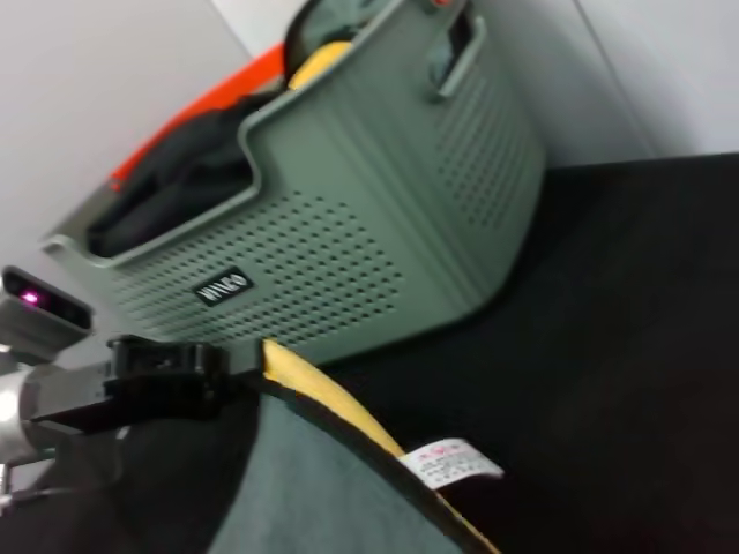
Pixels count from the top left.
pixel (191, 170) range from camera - 449 millimeters.
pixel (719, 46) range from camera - 481 millimeters.
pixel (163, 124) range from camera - 751 millimeters.
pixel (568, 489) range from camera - 325 millimeters.
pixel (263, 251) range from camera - 465 millimeters.
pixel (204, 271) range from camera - 499 millimeters.
